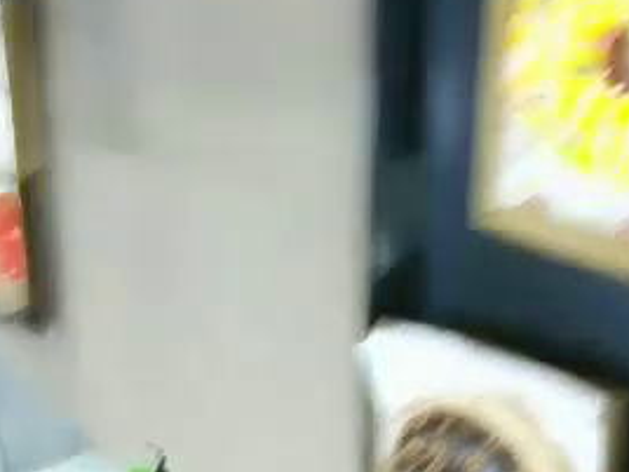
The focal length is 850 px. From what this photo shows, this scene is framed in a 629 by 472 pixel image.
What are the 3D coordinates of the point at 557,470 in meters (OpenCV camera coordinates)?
(0.099, 0.097, 0.331)

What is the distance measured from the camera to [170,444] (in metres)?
0.687

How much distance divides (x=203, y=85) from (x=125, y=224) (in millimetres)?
175

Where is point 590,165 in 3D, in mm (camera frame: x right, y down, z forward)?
(98, -25, 292)

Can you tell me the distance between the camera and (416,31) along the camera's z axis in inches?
15.07

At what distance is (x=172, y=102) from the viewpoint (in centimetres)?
58.6

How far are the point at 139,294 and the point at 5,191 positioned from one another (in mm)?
237

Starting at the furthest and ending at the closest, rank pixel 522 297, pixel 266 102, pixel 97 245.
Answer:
1. pixel 97 245
2. pixel 266 102
3. pixel 522 297

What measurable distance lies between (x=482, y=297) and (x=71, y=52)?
1.546ft

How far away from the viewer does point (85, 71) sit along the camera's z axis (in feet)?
2.265

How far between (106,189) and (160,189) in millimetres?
92

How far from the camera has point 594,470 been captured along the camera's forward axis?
1.041 ft

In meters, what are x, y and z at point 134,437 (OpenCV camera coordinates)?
(-0.164, 0.180, 0.742)

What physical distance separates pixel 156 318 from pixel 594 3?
46.7 cm

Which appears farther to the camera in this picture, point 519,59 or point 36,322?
point 36,322

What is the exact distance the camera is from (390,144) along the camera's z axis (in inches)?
15.56

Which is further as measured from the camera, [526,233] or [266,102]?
[266,102]

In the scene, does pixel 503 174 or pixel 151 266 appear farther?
pixel 151 266

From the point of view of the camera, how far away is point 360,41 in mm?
429

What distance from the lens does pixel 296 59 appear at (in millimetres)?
471

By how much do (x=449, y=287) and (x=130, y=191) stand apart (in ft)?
1.103

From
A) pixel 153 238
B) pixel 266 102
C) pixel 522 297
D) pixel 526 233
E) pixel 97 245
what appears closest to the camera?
pixel 526 233

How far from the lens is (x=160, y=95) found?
599mm
